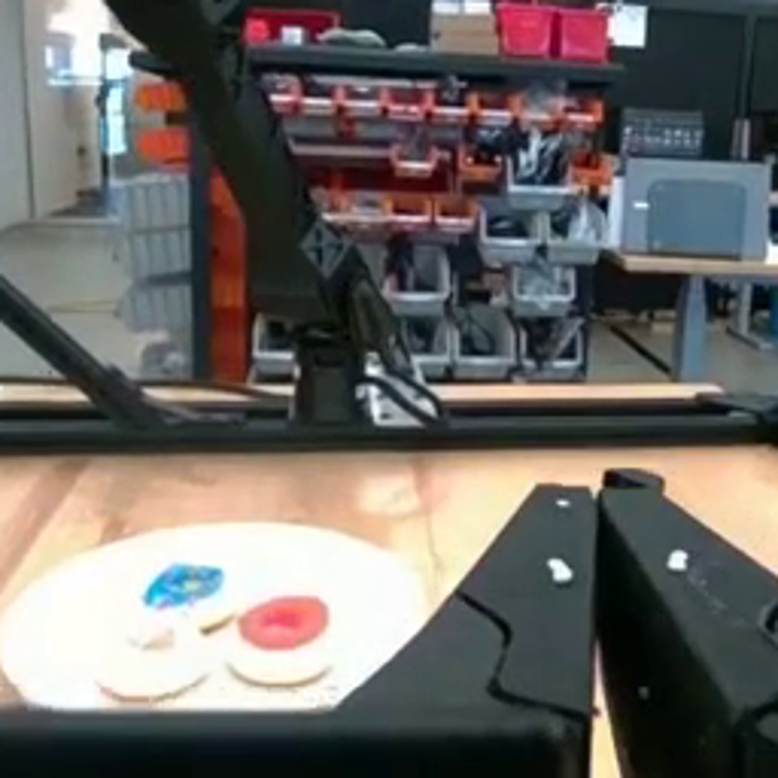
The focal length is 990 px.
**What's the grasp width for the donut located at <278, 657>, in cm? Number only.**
3.6

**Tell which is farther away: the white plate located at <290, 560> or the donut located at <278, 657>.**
white plate

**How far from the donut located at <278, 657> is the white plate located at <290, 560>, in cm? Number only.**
9.5

